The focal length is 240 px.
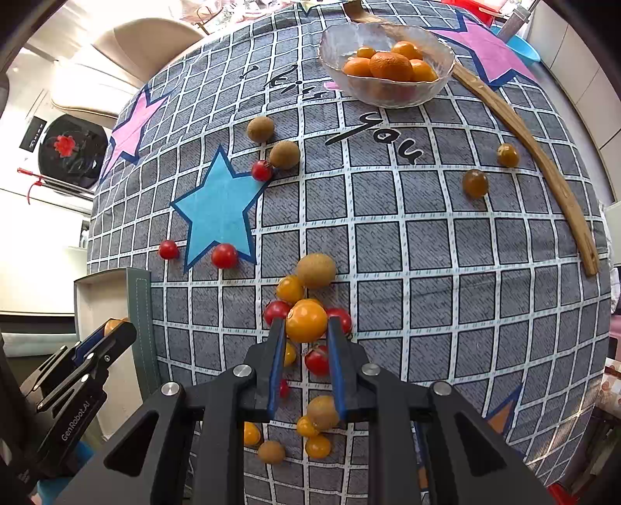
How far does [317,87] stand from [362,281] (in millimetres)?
206

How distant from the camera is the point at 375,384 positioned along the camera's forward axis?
0.07 metres

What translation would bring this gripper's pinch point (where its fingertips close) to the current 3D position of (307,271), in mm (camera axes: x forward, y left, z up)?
(34, -1, 32)

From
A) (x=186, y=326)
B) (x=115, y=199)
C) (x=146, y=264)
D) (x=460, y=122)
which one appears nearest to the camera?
(x=460, y=122)

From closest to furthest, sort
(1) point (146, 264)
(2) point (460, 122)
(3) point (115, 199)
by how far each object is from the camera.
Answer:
(2) point (460, 122) → (1) point (146, 264) → (3) point (115, 199)

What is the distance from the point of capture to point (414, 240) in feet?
0.54

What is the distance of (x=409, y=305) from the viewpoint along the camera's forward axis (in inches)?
6.33

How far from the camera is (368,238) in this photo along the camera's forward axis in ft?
0.57

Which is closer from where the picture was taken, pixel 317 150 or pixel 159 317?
pixel 317 150

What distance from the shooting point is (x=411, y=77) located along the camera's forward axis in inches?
5.44

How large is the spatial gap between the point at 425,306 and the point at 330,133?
164mm

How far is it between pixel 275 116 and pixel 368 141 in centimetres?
10.0

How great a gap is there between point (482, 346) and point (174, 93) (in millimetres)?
521

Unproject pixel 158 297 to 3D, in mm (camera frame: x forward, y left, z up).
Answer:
(231, 164, -37)

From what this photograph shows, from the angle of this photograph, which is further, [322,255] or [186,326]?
[186,326]

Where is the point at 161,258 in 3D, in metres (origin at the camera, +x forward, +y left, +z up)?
(0.236, 0.162, 0.008)

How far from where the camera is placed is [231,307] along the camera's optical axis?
20.0 centimetres

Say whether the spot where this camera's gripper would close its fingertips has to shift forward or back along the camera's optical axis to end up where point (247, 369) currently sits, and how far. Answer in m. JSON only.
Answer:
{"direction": "back", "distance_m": 0.055}

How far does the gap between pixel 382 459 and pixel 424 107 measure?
25.1cm

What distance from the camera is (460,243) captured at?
0.506 feet

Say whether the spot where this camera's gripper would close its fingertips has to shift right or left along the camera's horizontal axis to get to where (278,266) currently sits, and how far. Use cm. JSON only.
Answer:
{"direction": "left", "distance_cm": 2.3}

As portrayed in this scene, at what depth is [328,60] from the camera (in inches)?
6.49

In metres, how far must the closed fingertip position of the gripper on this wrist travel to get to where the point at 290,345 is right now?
0.05

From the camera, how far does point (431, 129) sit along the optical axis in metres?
0.16

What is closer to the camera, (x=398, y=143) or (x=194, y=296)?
(x=398, y=143)

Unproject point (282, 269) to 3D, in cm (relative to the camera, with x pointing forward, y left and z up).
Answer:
(19.2, 1.8, -0.4)

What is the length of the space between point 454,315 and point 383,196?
0.11 m
